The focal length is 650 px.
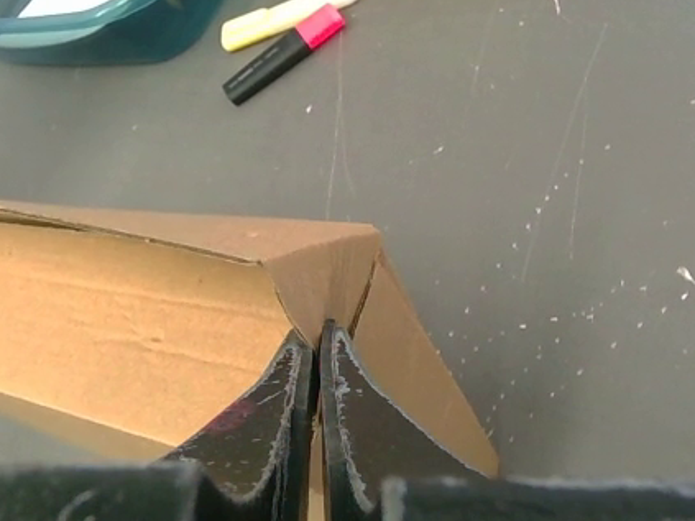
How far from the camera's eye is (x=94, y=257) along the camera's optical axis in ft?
0.71

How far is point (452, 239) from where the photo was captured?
1.222 feet

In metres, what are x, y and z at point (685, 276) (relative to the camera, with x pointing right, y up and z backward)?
(0.164, -0.008, -0.313)

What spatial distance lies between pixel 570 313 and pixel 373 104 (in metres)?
0.20

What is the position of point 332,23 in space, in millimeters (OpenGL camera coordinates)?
(-11, 177, -480)

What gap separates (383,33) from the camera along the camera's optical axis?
0.47 m

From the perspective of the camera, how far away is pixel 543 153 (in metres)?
0.37

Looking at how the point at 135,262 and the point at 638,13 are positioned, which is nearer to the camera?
the point at 135,262

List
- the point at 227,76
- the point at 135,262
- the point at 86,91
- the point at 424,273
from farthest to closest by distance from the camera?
the point at 86,91, the point at 227,76, the point at 424,273, the point at 135,262

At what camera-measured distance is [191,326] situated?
7.37 inches

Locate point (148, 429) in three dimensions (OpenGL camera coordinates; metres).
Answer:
(-0.054, -0.046, -0.174)

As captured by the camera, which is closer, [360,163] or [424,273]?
[424,273]

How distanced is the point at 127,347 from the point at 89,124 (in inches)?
17.18

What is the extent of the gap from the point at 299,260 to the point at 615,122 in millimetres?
288

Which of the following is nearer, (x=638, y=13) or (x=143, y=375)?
(x=143, y=375)

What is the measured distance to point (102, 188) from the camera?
0.52 meters

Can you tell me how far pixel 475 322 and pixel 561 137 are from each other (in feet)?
0.40

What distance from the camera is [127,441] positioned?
7.16 inches

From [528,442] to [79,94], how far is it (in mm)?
507

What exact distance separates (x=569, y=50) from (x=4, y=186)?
1.606 feet

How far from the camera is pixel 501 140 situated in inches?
15.34

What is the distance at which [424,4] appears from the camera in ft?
1.54

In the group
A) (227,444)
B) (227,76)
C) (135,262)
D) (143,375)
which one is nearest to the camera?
(227,444)
